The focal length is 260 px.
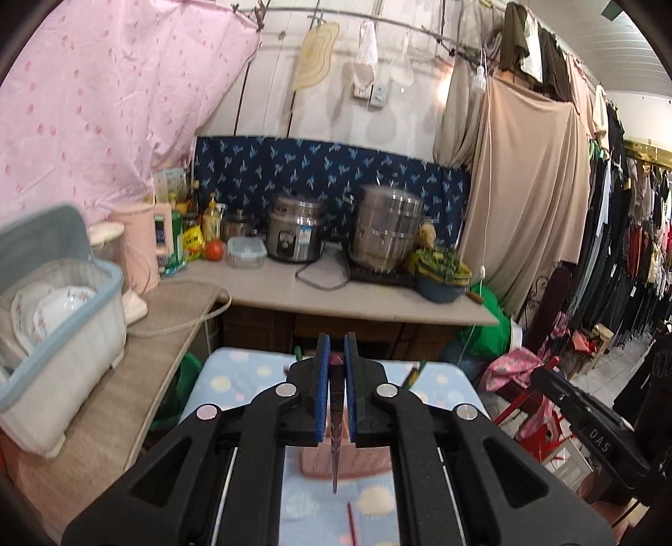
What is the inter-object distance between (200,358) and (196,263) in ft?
1.194

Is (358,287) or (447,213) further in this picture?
(447,213)

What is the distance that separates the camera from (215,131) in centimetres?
111.1

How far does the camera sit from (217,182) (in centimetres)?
116.7

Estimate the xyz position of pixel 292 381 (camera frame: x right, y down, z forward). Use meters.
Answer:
(-0.016, 0.040, 0.087)

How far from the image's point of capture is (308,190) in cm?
121.7

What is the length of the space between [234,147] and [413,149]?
3.100ft

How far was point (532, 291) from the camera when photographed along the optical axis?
123.6 cm

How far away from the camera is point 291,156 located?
113.5 centimetres

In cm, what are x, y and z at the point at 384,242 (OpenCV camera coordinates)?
(18.2, -11.1, 96.0)

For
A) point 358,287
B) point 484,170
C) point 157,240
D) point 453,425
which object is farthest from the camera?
point 484,170

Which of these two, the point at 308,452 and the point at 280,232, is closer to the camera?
the point at 308,452

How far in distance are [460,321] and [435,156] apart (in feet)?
3.089

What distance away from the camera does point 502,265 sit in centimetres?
130.6

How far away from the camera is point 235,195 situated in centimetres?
121.2

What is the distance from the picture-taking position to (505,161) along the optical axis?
3.410 ft

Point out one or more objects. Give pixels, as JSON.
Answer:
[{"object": "dark red chopstick", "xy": [335, 453]}]

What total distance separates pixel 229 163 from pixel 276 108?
374mm
